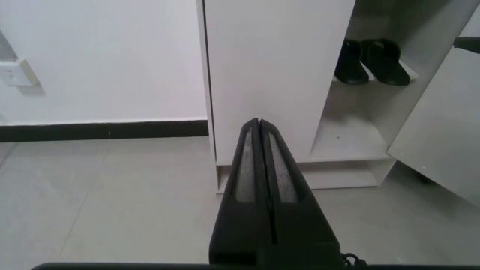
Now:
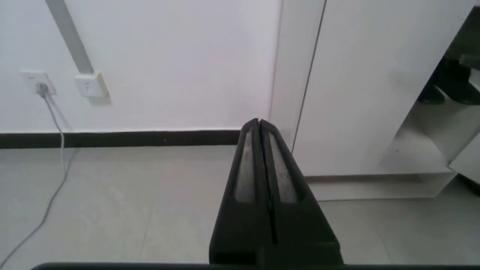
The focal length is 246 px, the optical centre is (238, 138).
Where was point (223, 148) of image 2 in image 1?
[170, 140]
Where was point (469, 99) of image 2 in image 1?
[395, 79]
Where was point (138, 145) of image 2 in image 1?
[79, 137]
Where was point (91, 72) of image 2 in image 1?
[14, 59]
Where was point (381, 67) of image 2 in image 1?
[282, 41]
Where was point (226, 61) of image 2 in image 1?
[156, 47]
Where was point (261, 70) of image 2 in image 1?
[194, 55]
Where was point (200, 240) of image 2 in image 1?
[126, 233]
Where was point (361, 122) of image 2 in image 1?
[279, 103]
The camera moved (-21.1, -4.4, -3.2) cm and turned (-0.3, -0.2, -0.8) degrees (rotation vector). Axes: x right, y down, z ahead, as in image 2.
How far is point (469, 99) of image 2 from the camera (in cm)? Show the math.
Same point in image 1: (395, 79)
Lens distortion: too large to triangulate
Depth ≈ 62.9 cm
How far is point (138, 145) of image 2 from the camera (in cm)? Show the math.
Same point in image 1: (79, 137)
Lens distortion: small
Corrected for the turn = (79, 137) rotated by (0.3, 0.2, 0.8) degrees = (80, 134)
Parallax in x = 80 − 138 = -58 px
Pixels from centre = 80 − 238 = -158 px
Depth = (focal length × move right − pixels from centre × move ahead) / parallax = (246 × (-21.1) − (-158) × (-3.2)) / (-58) = (-5190.6 − 505.6) / (-58) = -5696.2 / (-58) = 98.2 cm
